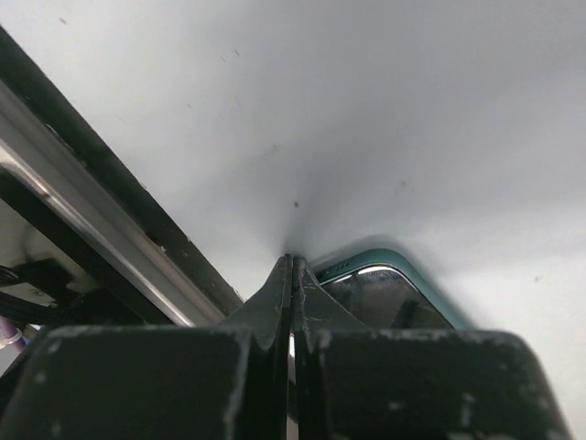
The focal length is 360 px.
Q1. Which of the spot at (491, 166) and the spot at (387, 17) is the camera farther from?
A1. the spot at (491, 166)

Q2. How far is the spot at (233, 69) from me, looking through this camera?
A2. 10.1 centimetres

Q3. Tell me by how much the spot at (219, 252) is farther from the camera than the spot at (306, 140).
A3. 4.3 centimetres

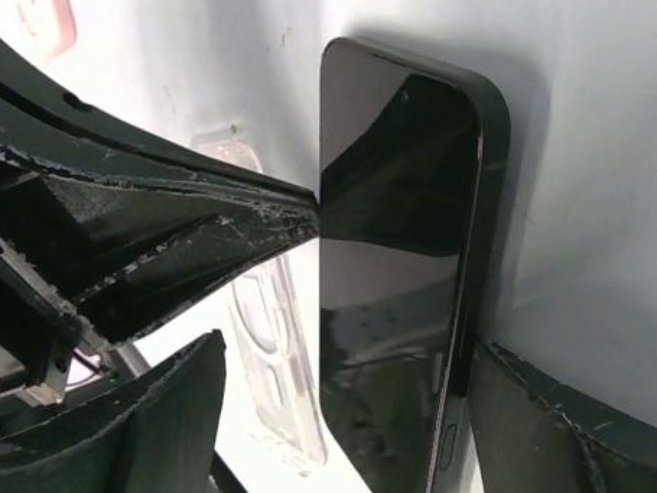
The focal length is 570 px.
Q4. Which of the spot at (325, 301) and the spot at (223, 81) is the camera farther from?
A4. the spot at (223, 81)

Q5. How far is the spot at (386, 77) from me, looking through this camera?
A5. 13.5 centimetres

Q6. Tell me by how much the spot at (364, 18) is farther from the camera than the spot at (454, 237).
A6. 2.4 centimetres

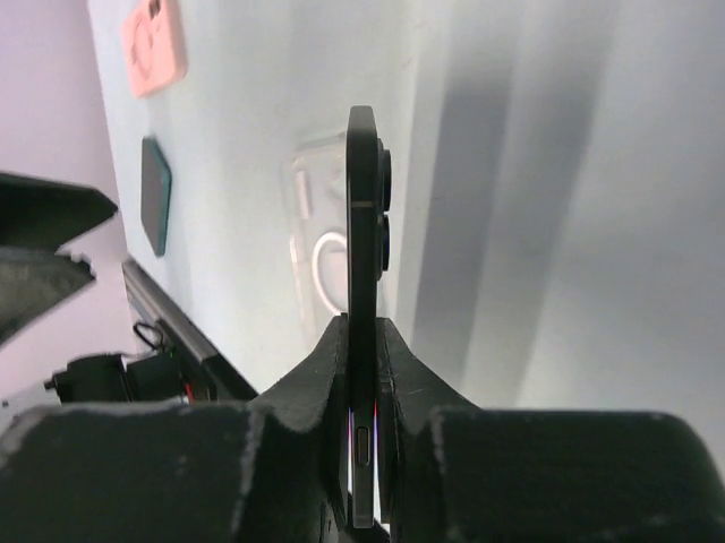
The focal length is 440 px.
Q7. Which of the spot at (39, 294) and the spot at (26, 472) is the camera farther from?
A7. the spot at (39, 294)

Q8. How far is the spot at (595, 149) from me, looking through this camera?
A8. 14.2 centimetres

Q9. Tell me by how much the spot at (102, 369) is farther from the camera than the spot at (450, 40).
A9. 32.9 centimetres

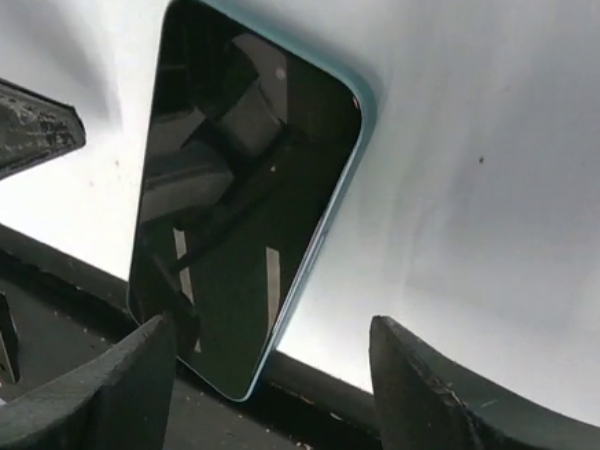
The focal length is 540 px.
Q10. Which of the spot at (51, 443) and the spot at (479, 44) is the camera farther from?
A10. the spot at (479, 44)

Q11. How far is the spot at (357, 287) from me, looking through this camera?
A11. 17.1 centimetres

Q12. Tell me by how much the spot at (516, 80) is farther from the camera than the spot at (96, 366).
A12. 2.3 centimetres

